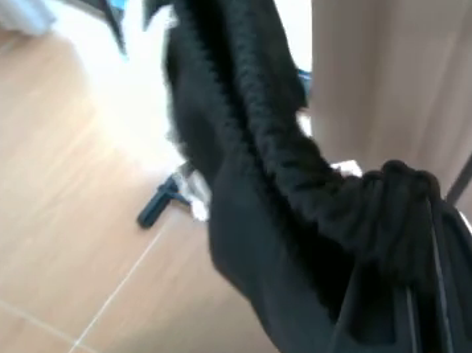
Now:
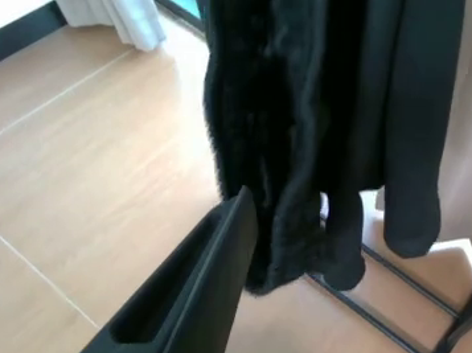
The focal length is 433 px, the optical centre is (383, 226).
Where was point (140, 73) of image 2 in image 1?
[35, 61]
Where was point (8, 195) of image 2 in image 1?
out of view
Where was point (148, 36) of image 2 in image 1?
[35, 18]
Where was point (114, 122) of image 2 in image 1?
[18, 117]
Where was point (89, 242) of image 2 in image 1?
[20, 246]
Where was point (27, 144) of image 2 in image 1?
out of view
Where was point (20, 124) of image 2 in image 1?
out of view
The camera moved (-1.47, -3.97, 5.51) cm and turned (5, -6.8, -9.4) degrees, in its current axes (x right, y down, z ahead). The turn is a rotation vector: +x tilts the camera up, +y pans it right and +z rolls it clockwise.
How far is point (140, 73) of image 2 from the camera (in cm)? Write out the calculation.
Match in image 1: (35, 61)
Lens distortion: too large to triangulate
Depth by eye ≈ 152.7 cm
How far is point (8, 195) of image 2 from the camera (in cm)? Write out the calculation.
Match in image 1: out of view, so can't triangulate
Depth by eye ≈ 126.7 cm
